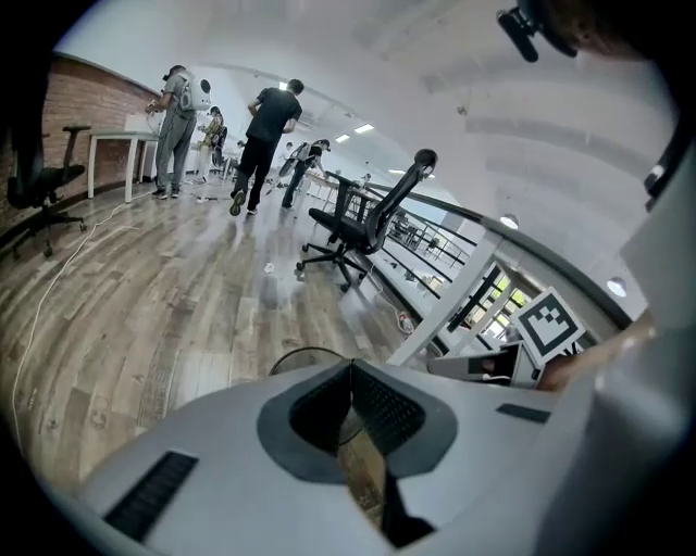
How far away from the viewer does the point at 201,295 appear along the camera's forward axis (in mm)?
631

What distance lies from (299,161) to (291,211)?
3.103ft

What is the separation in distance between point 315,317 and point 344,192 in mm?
791

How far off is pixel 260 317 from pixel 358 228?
829 millimetres

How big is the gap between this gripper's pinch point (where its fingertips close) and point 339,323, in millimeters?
852

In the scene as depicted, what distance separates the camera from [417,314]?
54.09 inches

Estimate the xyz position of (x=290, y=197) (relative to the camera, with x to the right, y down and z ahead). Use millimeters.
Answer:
(-1142, -1632, 2923)

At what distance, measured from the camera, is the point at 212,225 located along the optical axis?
3.983 feet

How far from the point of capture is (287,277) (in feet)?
3.583

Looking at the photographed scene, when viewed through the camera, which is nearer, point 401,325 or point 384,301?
point 401,325

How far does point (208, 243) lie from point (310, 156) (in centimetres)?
259.0

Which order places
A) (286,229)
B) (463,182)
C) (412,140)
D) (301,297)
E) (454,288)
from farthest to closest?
1. (463,182)
2. (412,140)
3. (286,229)
4. (301,297)
5. (454,288)

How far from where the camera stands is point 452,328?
1.252 metres

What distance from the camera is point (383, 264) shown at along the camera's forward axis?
6.784 feet

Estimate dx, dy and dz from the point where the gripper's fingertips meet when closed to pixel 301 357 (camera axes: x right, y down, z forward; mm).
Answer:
(-208, 280, 533)

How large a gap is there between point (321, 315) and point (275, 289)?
31.9cm

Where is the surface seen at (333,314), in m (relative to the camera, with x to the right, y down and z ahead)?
(-0.095, 0.212, 0.977)

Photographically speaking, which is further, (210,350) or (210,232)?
(210,232)

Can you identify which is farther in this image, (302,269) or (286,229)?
(286,229)

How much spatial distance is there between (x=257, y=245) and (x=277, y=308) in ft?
2.458

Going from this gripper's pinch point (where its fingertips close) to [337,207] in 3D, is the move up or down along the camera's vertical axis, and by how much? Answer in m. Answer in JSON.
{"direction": "up", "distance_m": 0.525}

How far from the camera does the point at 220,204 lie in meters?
1.712

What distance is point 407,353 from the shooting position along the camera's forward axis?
0.525 meters

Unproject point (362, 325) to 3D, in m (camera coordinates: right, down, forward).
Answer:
(0.087, 0.290, 1.011)

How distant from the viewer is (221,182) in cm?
284.8

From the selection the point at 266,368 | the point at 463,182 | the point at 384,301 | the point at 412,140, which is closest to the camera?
the point at 266,368

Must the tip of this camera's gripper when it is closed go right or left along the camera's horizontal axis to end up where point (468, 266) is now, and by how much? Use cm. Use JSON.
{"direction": "right", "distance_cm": 32.5}
